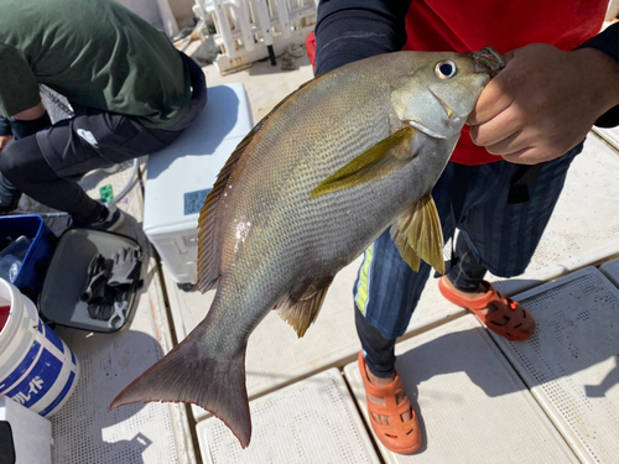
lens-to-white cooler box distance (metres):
1.3
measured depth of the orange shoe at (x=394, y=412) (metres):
1.1
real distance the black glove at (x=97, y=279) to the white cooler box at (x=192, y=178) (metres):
0.4
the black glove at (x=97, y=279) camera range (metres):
1.4
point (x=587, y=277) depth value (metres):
1.3
